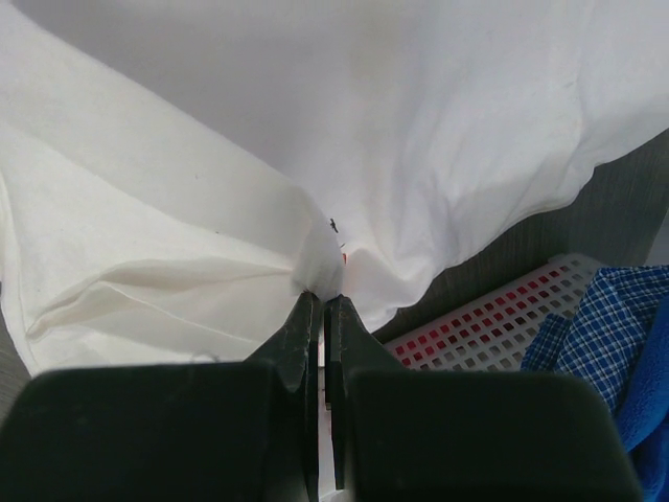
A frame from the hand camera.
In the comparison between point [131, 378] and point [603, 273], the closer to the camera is point [131, 378].
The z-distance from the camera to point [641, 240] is 40.2 centimeters.
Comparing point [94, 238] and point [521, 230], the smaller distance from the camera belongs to point [94, 238].
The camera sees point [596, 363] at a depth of 21.4 centimeters.
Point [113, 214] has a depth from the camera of 19.2 centimeters.
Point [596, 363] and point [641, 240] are 26.0 centimeters apart.
